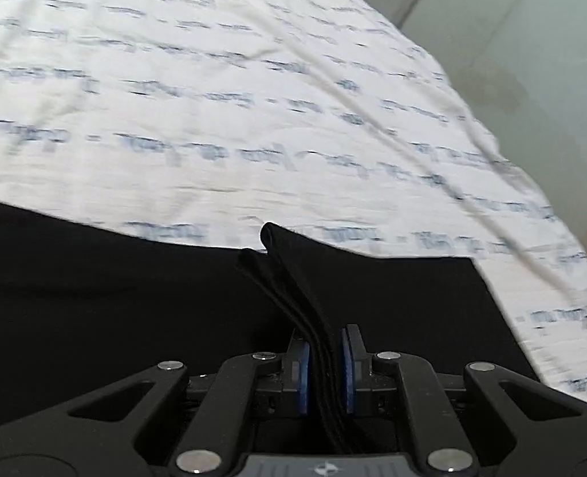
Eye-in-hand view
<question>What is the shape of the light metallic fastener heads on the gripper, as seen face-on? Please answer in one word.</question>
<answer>Round</answer>
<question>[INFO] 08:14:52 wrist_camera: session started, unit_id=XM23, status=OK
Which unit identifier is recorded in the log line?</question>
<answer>The identifier is XM23.</answer>
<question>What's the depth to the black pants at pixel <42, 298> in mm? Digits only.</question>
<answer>150</answer>
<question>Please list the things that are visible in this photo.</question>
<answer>A black cloth, a white sheet with a bluish printed pattern, a pale greenish-grey surface and a dark gripper are visible.</answer>
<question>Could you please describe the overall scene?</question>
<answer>A dark robotic gripper at the bottom of the view is positioned at a raised fold of black fabric. The fabric lies on a wrinkled white sheet printed with rows of bluish marks. A plain, pale greenish-grey surface appears in the upper right corner.</answer>
